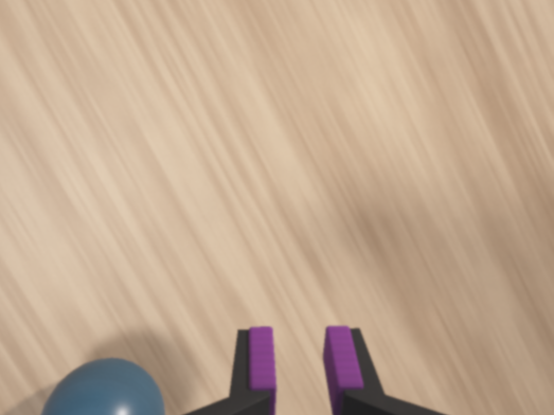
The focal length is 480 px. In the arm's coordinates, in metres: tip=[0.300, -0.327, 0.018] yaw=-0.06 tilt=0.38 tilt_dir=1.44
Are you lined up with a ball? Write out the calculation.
Ball: at (102, 408)
Spot straight below the gripper: (269, 241)
Offset right in the picture ≈ -0.075 m
Offset up in the picture ≈ -0.057 m
Picture right, in the arm's axes = (cos(yaw), sin(yaw)) = (cos(-0.06), sin(-0.06)) = (0.998, -0.060)
Picture up, in the arm's axes = (-sin(yaw), cos(yaw)) = (0.060, 0.998)
Move = offset right × picture right + offset up × picture up = -0.075 × (0.998, -0.060) + (-0.057) × (0.060, 0.998) = (-0.078, -0.052) m
Target = tip + move = (0.300, -0.327) + (-0.078, -0.052) = (0.222, -0.379) m
Length of the move = √((-0.078)² + (-0.052)²) = 0.094 m
Lined up (within 0.02 m)? 0.094 ≥ 0.02, so no
